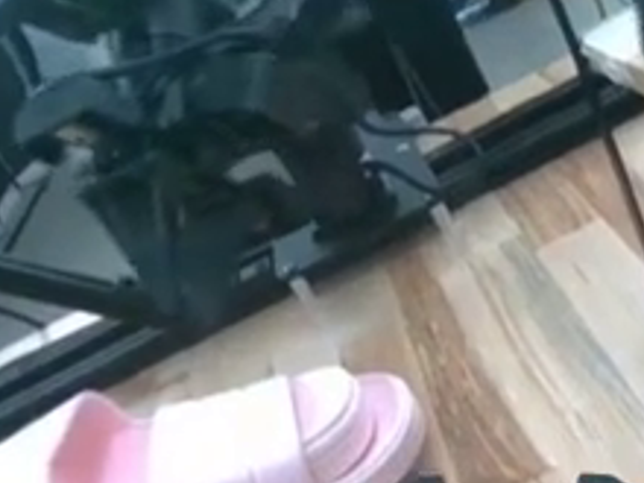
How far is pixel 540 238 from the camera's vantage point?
56.5 cm

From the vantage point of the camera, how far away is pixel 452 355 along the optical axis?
0.50 metres

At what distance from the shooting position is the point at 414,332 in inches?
21.40

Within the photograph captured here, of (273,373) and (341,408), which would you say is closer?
(341,408)

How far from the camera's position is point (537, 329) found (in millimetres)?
486

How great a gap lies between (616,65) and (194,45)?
0.26 m

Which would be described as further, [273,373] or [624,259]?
[273,373]

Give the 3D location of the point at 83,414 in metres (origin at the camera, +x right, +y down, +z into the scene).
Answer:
(-0.112, 0.083, 0.457)

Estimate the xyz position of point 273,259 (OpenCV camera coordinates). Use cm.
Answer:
(-3.2, 1.4, 67.6)

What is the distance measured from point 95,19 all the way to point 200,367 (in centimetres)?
23.2

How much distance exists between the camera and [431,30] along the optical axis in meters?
1.03

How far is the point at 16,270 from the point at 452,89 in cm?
55.7

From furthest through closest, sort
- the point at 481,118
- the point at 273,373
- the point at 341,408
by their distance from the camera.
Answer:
the point at 481,118 → the point at 273,373 → the point at 341,408

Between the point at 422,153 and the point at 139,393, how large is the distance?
0.26m

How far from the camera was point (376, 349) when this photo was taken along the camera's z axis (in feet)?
1.80

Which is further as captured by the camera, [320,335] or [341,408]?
[320,335]

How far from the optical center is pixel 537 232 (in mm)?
570

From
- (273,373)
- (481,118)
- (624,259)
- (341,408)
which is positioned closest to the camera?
(341,408)

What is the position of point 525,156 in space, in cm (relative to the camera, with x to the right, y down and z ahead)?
(14.0, -5.7, 65.0)

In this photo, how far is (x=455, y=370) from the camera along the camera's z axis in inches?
19.34

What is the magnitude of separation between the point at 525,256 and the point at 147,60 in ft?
0.77

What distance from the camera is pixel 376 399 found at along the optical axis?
44.1 cm

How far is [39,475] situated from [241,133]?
0.23m
